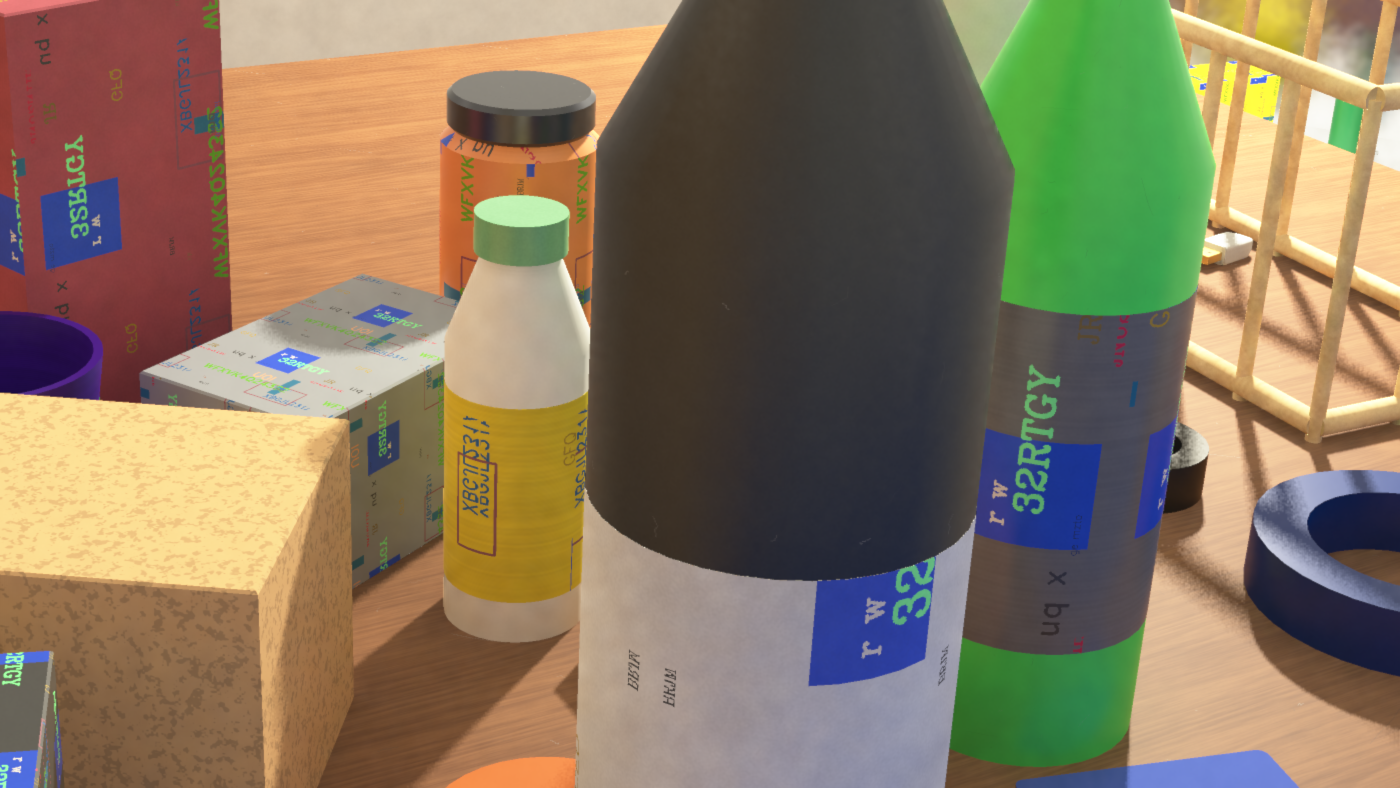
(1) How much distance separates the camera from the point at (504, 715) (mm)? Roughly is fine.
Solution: 677 millimetres.
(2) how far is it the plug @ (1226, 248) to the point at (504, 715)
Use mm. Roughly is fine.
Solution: 548 millimetres.
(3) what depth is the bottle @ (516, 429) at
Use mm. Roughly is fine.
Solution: 686 millimetres.
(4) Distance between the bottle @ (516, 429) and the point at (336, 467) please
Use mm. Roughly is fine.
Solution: 75 millimetres.
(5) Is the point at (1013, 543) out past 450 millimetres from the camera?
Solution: Yes.
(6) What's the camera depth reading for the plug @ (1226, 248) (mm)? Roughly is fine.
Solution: 1083 millimetres.
